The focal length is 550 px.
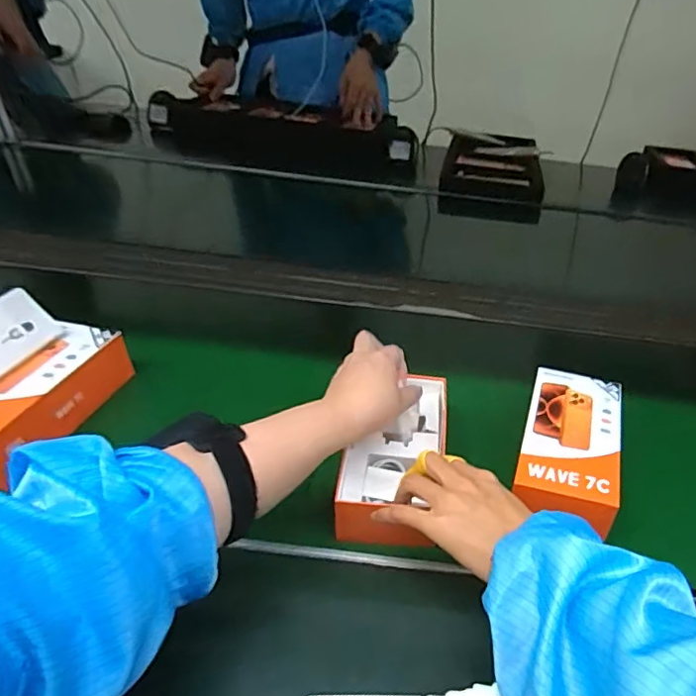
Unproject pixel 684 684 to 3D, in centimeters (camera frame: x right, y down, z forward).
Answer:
(12.8, 12.8, 17.5)

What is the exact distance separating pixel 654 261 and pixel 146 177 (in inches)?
46.48

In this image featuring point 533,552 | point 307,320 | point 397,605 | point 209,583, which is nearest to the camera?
point 533,552

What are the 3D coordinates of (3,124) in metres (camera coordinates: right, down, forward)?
(-0.665, -0.435, 1.378)

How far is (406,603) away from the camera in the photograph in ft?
1.333

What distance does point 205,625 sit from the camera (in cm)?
40.7

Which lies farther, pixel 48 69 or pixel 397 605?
pixel 48 69

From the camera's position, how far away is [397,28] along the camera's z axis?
1.482 meters

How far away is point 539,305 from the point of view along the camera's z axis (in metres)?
0.798

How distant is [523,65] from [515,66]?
0.018 meters

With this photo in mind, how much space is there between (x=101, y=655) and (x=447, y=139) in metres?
1.471

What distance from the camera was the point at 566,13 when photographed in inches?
44.68

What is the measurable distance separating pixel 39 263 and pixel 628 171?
1146 mm

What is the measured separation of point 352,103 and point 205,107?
1.138 feet

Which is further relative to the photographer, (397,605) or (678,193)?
(678,193)

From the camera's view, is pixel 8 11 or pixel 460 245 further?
pixel 8 11

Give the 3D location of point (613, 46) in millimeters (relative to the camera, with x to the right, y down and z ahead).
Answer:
(582, -637, 1179)

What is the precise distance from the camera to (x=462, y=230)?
49.74 inches

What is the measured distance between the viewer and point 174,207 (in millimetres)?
1435

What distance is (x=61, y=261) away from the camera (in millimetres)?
923

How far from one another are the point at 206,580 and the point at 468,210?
3.347 ft

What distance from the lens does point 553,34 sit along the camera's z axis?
1.189 metres

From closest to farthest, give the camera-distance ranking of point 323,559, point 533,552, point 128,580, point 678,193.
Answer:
point 533,552, point 128,580, point 323,559, point 678,193
